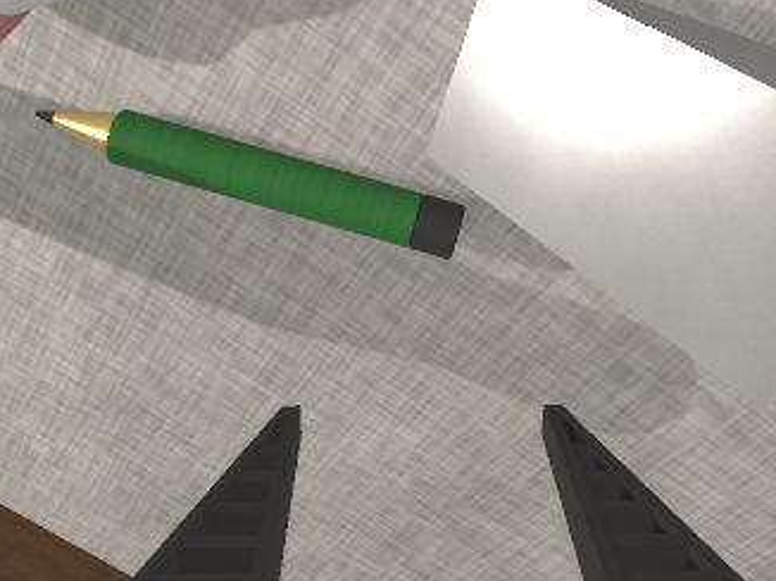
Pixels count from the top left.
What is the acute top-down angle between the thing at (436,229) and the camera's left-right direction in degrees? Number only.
12
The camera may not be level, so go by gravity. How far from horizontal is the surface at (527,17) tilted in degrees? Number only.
39
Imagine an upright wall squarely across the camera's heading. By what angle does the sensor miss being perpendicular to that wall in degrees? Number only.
34
